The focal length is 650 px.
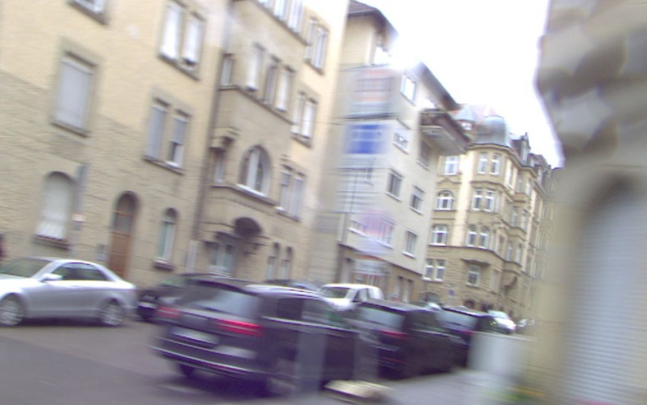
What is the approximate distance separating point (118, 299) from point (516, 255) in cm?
5660

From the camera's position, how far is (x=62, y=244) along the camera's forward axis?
18.7m

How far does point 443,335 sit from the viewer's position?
14.2 m

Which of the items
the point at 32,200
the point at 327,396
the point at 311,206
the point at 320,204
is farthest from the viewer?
the point at 320,204

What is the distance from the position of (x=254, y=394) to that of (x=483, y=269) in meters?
54.3

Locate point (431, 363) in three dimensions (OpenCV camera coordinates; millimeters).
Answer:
(2272, 3294, 13819)

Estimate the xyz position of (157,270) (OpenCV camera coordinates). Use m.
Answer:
(-5.86, 2.25, 22.39)

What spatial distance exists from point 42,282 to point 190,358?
6035mm

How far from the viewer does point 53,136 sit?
18374 millimetres

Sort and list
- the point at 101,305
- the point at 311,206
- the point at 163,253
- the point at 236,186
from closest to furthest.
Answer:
the point at 101,305
the point at 163,253
the point at 236,186
the point at 311,206

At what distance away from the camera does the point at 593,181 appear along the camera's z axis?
6.76 meters

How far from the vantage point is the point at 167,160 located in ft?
74.2

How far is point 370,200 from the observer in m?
7.62

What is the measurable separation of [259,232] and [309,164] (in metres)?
5.66

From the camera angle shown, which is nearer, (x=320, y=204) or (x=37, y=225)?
(x=37, y=225)

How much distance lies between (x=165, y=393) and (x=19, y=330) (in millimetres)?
5625

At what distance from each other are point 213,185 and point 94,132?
6.03 metres

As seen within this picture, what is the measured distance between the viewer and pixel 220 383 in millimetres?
9267

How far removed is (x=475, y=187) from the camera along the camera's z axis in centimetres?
6152

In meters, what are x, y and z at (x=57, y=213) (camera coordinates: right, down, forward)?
(-7.93, 0.27, 18.80)

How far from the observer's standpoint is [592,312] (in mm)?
6718

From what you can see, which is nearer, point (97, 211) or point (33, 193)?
point (33, 193)

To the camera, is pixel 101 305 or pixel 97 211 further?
pixel 97 211
